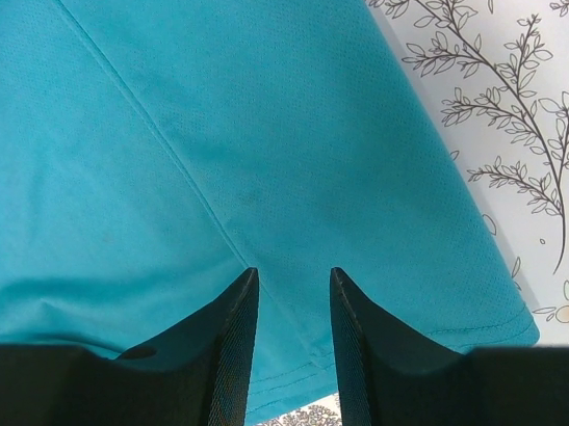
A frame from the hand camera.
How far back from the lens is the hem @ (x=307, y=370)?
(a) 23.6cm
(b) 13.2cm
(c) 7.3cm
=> a
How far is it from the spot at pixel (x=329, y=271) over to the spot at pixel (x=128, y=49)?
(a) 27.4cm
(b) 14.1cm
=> b
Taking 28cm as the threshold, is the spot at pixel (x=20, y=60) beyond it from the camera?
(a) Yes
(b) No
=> b
